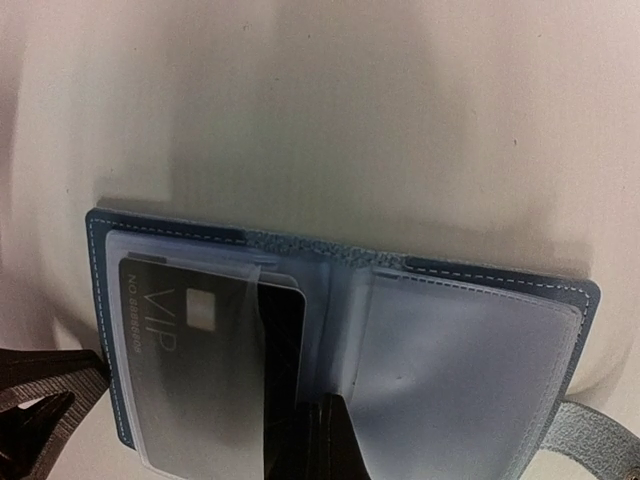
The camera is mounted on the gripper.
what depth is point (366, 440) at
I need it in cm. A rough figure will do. 9 cm.
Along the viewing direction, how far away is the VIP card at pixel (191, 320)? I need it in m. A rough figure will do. Close to 0.09 m.
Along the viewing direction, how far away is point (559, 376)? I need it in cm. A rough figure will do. 8 cm, roughly.
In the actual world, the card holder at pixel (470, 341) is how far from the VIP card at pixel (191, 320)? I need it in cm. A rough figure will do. The distance is about 7 cm.
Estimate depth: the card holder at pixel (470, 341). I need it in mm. 80 mm or so.
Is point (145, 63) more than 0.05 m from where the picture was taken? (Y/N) Y
